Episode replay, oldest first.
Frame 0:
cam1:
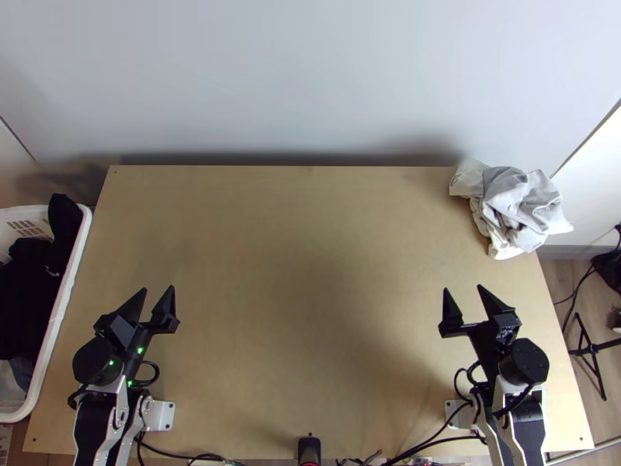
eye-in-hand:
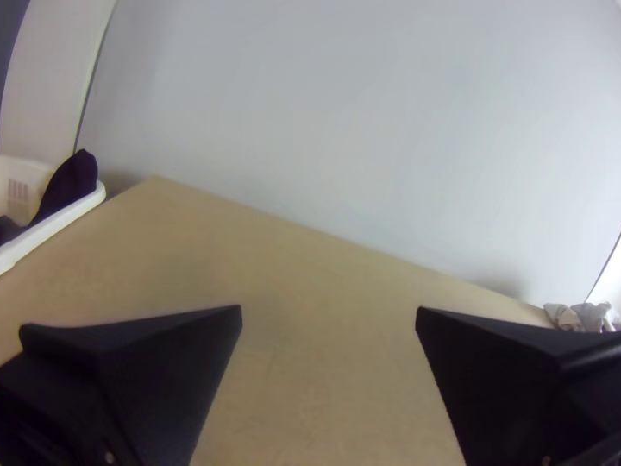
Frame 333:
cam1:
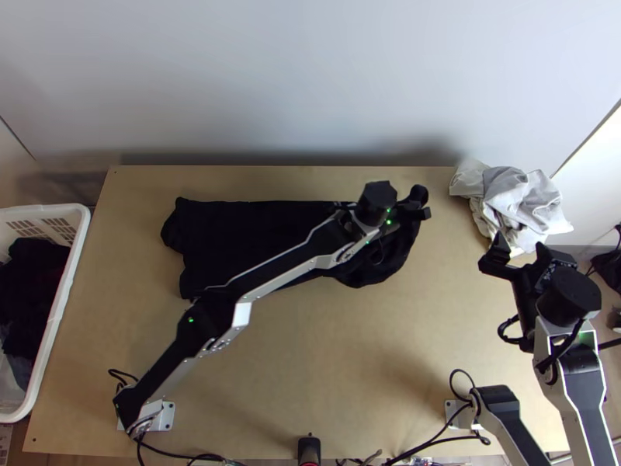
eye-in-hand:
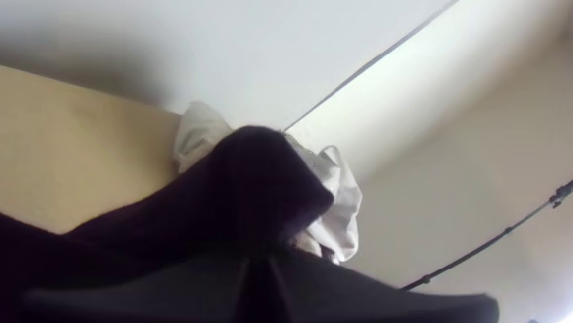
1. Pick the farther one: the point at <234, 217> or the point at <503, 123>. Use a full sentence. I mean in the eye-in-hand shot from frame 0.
Of the point at <234, 217> and the point at <503, 123>, the one sitting further away is the point at <503, 123>.
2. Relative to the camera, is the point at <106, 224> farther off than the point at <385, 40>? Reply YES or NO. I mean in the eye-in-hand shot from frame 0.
NO
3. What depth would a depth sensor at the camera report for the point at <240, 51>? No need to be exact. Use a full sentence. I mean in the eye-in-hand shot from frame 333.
The distance from the camera to the point at <240, 51> is 60 centimeters.
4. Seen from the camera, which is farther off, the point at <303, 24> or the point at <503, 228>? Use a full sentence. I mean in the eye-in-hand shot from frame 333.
Given the point at <303, 24> and the point at <503, 228>, the farther one from the lens is the point at <503, 228>.
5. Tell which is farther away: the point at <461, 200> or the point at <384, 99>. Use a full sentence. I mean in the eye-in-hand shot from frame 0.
Of the point at <461, 200> and the point at <384, 99>, the one sitting further away is the point at <461, 200>.
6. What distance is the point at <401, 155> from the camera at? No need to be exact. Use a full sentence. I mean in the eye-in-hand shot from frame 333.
Seen from the camera, the point at <401, 155> lies at a depth of 164 centimeters.
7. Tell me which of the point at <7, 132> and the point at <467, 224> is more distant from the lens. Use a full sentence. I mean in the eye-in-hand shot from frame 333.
Of the point at <7, 132> and the point at <467, 224>, the more distant from the viewpoint is the point at <467, 224>.
